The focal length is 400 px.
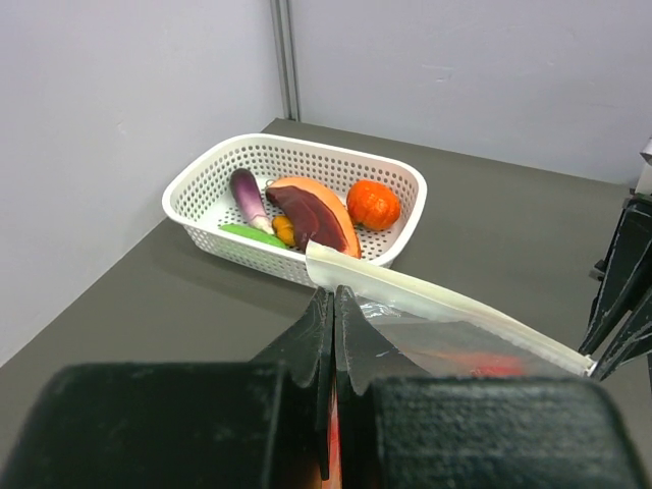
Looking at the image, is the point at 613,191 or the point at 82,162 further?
the point at 613,191

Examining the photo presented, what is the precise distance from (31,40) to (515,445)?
0.56 metres

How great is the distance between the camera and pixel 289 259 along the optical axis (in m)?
0.47

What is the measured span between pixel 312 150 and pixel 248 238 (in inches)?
8.97

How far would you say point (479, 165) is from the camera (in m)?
0.74

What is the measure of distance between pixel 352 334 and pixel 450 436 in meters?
0.07

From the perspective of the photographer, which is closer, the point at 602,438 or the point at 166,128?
the point at 602,438

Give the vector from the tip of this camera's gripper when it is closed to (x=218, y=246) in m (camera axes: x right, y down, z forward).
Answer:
(-0.156, -0.018, 0.400)

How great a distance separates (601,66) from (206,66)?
2.114ft

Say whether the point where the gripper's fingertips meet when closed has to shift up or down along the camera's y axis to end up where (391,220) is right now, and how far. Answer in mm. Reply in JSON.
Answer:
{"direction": "up", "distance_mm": 55}

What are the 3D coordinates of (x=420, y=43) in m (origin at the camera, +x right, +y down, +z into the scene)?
(0.163, -0.370, 0.724)

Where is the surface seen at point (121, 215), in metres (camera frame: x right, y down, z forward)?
(-0.310, -0.044, 0.586)

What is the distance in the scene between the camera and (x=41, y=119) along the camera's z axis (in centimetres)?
44.7

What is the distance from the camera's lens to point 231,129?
77.3 cm

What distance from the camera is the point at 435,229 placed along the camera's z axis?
0.62 meters

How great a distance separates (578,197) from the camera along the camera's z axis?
66.7 centimetres

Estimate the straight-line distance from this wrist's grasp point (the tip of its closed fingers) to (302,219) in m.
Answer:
0.43

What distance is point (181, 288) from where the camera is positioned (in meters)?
0.56

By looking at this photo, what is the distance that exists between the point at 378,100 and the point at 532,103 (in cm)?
29.4

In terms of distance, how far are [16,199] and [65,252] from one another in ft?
0.31

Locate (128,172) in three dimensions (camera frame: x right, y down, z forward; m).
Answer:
(-0.296, -0.106, 0.578)

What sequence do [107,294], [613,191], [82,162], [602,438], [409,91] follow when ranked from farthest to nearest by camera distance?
1. [409,91]
2. [613,191]
3. [107,294]
4. [82,162]
5. [602,438]

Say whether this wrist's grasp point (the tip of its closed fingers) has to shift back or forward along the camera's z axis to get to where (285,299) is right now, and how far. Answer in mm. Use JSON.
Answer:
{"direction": "forward", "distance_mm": 387}

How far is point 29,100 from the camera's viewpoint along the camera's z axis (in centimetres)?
43.1

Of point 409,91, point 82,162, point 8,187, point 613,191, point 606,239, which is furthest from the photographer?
point 409,91

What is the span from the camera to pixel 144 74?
1.829ft

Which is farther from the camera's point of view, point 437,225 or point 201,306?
point 437,225
